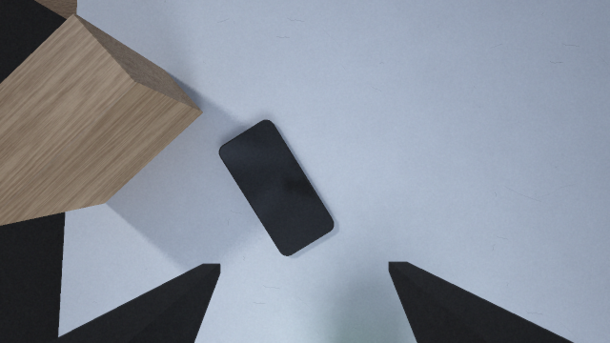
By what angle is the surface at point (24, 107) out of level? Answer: 0°
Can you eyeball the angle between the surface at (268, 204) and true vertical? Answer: 90°
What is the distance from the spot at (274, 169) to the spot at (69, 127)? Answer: 6.9 inches
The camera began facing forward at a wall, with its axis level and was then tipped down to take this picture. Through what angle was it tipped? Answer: 88°
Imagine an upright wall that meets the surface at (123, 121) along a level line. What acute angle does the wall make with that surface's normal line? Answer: 90°
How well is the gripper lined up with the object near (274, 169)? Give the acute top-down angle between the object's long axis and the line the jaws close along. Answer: 59°
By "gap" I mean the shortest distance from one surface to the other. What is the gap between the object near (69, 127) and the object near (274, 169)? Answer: 1.7 inches
